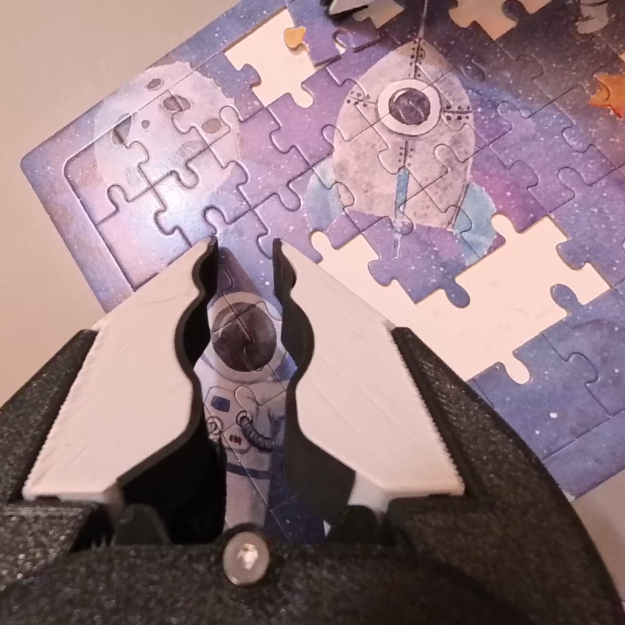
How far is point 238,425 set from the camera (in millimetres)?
151

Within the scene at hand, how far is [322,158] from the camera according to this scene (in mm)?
158

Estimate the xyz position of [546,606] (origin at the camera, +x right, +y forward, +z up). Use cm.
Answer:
(2.7, 5.8, -3.5)

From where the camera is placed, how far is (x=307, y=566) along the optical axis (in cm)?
5.3

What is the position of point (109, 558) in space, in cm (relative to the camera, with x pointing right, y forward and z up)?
(-2.5, 5.0, -3.0)

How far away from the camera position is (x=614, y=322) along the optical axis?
0.155m

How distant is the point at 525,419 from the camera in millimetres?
152

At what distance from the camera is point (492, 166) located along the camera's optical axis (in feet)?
0.518

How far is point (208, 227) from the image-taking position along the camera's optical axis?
15.6 centimetres

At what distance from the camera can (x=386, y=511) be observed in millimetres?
67

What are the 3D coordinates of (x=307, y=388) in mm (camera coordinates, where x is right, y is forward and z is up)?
(-2, 82, -14)

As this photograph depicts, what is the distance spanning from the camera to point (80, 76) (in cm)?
16.0
